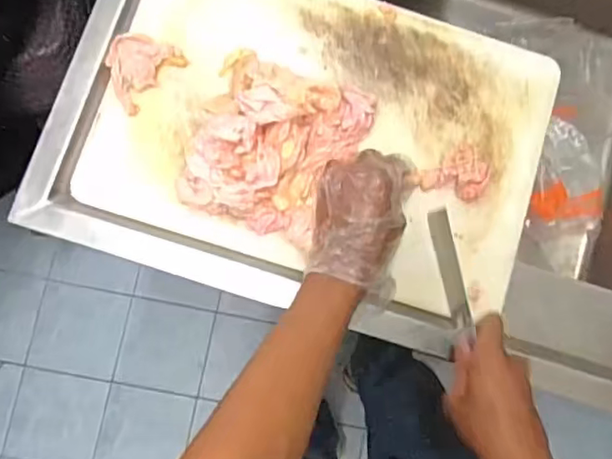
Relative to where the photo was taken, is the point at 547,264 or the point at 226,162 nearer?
the point at 226,162

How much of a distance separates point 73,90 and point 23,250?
883mm

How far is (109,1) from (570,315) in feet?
1.913

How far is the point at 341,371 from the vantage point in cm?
135.2

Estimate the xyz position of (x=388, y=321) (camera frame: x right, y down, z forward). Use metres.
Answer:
(0.083, 0.092, 0.588)

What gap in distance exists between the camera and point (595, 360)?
0.614 meters

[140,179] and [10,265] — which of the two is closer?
[140,179]

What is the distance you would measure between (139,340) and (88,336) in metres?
0.113

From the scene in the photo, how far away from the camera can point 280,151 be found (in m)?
0.551

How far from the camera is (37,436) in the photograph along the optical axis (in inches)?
52.75

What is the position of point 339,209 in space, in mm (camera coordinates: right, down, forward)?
(29, -18, 512)

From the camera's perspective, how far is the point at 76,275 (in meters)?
1.359

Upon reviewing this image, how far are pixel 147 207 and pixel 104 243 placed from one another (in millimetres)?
53

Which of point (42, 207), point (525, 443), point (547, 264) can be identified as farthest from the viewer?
point (547, 264)

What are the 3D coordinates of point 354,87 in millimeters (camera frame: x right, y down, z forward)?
(51, -149, 605)

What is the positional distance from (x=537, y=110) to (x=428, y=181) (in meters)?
0.142

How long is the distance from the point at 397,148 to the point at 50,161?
0.348m

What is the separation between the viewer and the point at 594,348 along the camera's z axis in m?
0.619

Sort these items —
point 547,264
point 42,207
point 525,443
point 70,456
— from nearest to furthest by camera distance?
point 525,443 → point 42,207 → point 547,264 → point 70,456

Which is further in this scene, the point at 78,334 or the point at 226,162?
the point at 78,334

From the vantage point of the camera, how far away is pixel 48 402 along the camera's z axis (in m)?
1.342

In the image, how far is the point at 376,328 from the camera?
1.934ft

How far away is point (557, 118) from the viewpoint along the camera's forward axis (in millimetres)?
942
